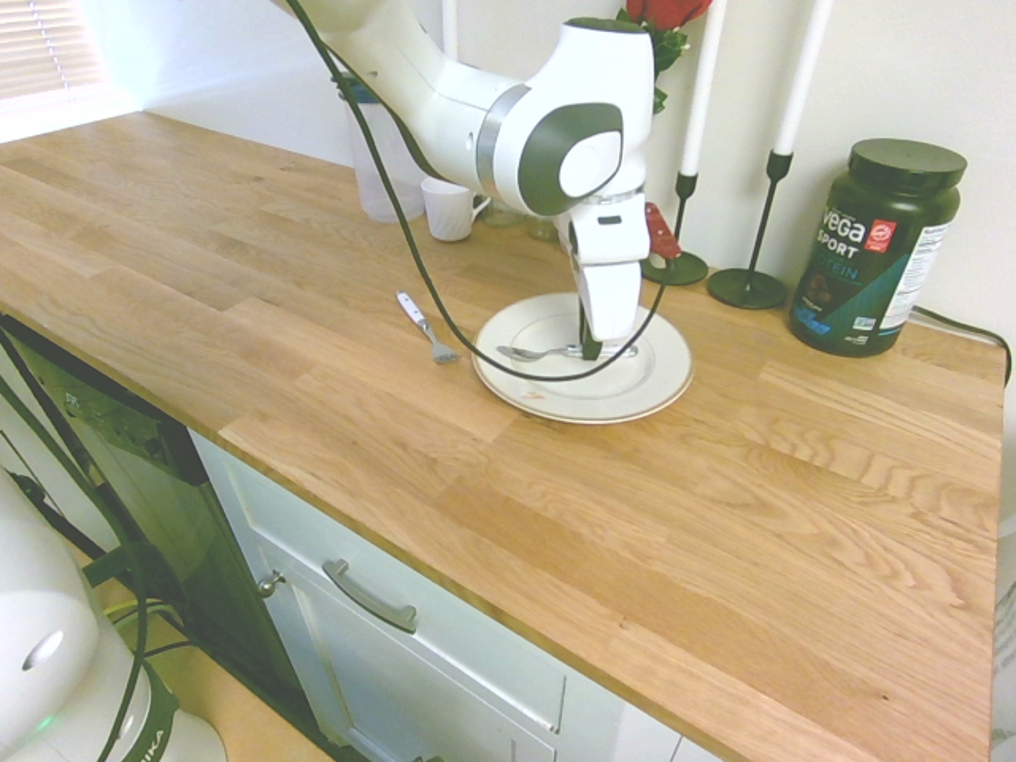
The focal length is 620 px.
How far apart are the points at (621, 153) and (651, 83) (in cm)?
6.7
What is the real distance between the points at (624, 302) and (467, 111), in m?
0.209
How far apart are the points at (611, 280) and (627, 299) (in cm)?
2.4
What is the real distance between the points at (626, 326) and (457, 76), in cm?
25.6
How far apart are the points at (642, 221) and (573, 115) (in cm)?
13.3
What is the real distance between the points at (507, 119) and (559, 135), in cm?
4.3
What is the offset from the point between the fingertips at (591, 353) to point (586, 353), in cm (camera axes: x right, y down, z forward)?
-0.7, 0.1, -1.5
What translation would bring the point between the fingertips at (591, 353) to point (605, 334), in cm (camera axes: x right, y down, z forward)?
-0.6, -1.1, -14.6
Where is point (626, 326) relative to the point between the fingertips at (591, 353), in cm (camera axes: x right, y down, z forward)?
1.2, -1.8, -15.0
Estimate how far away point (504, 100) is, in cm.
46.5
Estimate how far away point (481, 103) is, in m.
0.475
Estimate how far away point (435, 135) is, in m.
0.504
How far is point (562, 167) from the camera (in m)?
0.456
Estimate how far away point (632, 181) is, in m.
0.547
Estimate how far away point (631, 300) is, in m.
0.558
